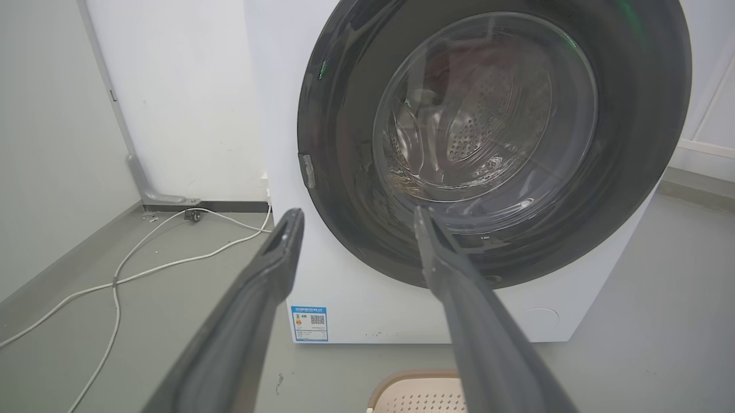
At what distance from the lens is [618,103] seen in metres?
0.34

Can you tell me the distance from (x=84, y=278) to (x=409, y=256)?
3.284ft

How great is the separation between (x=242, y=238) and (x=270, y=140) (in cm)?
73.4

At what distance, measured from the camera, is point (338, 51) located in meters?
0.32

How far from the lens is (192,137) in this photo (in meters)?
0.98

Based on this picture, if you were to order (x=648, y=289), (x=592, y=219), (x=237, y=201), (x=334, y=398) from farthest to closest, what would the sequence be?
(x=237, y=201), (x=648, y=289), (x=334, y=398), (x=592, y=219)

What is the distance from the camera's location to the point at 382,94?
0.36 metres

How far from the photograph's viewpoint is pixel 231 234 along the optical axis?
103.1 centimetres

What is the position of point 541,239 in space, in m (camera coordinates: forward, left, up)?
(0.440, -0.279, -0.066)

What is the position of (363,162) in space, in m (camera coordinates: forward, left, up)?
(0.393, 0.003, 0.050)

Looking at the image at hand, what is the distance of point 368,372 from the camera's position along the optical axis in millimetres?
586

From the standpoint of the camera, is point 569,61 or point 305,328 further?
point 305,328

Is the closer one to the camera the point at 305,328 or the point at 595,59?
the point at 595,59

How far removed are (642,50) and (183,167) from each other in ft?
4.08

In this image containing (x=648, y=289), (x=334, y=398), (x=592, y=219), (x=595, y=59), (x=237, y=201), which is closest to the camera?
(x=595, y=59)

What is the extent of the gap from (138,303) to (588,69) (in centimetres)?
107.9

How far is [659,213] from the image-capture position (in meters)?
1.12

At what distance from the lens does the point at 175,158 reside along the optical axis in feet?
3.35

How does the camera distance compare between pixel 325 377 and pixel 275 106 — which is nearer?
pixel 275 106

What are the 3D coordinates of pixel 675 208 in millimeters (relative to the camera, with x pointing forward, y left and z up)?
(1154, -1353, -46)

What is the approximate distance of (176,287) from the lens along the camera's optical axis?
0.80 metres

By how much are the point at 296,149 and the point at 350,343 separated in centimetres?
48.0

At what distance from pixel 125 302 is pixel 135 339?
0.15 meters
